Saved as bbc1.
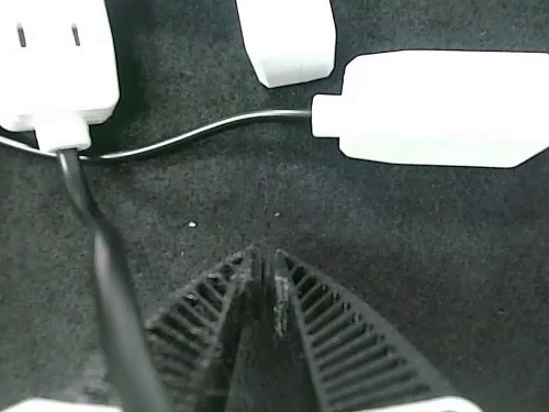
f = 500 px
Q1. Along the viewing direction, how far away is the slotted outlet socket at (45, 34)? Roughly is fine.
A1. 124 millimeters.

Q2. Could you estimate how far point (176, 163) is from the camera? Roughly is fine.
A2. 144 millimeters.

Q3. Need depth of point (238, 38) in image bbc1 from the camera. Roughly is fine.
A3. 143 millimeters.

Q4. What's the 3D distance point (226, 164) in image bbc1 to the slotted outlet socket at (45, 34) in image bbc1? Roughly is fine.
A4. 55 millimeters.

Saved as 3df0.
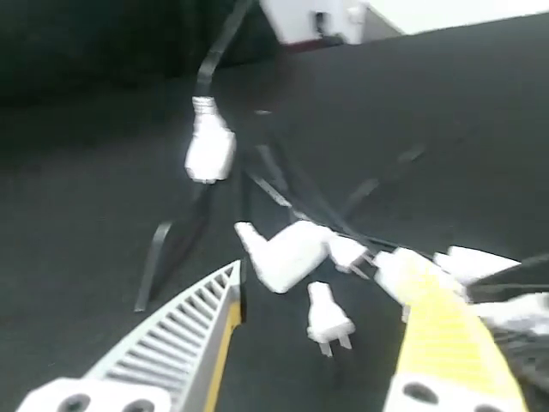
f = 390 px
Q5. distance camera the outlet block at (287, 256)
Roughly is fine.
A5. 256 millimeters.

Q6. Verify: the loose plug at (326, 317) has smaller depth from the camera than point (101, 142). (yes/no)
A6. Yes.

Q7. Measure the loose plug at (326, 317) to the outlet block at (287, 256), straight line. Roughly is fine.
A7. 45 millimeters.

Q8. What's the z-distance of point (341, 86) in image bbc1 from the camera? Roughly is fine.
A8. 140 millimeters.

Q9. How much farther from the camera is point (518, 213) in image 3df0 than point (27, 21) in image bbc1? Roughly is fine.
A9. 172 millimeters.

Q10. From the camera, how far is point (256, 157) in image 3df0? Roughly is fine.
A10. 345 millimeters.

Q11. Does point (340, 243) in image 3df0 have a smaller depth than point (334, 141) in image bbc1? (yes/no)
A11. No.

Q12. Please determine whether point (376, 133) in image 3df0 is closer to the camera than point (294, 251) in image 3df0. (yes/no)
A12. No.

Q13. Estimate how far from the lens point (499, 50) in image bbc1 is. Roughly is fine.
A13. 139 millimeters.

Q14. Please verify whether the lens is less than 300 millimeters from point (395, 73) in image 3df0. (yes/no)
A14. No.

